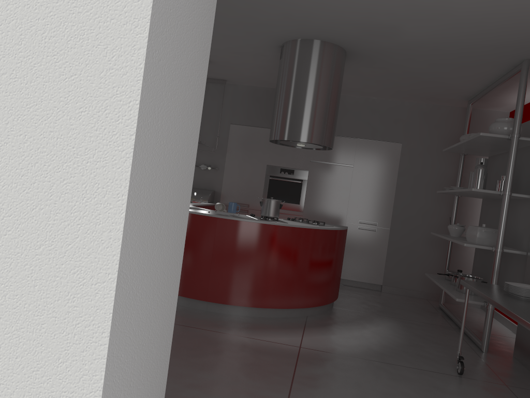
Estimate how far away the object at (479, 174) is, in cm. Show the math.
Edges: (481, 162), (477, 189)
Real span ≈ 25.6 cm
Apparent span = √((481 - 477)² + (189 - 162)²) = 27 px
Focal length ≈ 460 px
Depth = focal length · real span / apparent span = 460 · 25.6 / 27 = 436.1 cm
